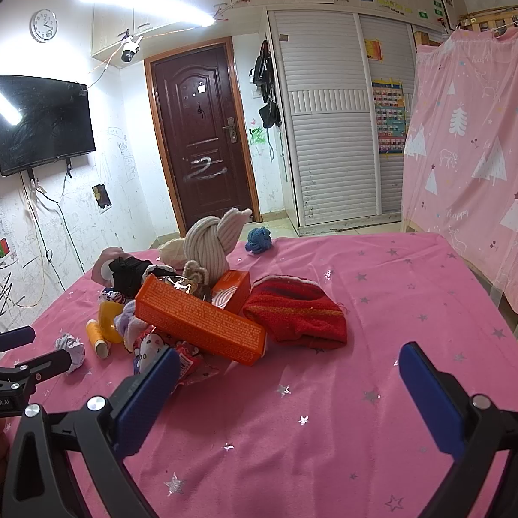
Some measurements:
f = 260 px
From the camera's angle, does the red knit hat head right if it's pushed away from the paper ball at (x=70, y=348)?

Yes.

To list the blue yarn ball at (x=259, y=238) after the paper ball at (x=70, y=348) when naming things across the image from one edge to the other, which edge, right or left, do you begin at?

Left.

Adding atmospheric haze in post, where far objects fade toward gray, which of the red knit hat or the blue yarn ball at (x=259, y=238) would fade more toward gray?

The blue yarn ball.

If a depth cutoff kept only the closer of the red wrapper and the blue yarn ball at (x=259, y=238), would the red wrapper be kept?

Yes.

